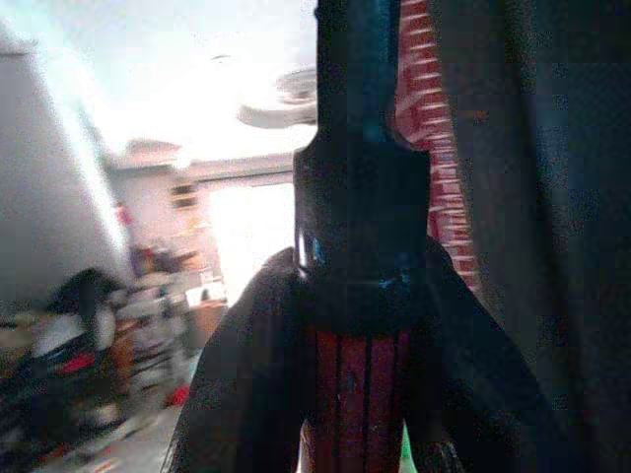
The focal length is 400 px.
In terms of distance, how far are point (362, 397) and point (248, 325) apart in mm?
24

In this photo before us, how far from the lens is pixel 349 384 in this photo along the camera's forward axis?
67 millimetres

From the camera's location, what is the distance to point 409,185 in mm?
62

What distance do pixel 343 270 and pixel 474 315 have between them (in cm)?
2.2

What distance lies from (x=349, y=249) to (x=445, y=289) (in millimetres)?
18

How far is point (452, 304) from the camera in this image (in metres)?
0.064

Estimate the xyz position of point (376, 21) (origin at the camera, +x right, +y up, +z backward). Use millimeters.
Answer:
(9, 32, -59)

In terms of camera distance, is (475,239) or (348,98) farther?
(475,239)

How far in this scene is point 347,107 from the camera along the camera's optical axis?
6.0 centimetres

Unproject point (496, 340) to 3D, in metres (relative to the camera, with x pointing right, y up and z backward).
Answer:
(0.027, -0.016, -0.061)

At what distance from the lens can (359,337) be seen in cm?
6.4

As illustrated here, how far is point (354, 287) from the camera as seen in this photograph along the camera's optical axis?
6.3cm

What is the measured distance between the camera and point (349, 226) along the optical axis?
0.202 feet

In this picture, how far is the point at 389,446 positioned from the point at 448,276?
34 millimetres

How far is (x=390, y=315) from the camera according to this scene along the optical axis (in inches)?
2.49

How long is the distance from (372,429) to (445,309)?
0.085 ft

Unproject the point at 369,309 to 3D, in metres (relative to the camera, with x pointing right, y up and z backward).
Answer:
(0.008, -0.012, -0.063)

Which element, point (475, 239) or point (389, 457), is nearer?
point (389, 457)

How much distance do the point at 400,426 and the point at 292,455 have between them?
0.79 inches

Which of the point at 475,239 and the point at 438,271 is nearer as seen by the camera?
the point at 438,271

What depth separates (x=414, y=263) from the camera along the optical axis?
0.209 ft
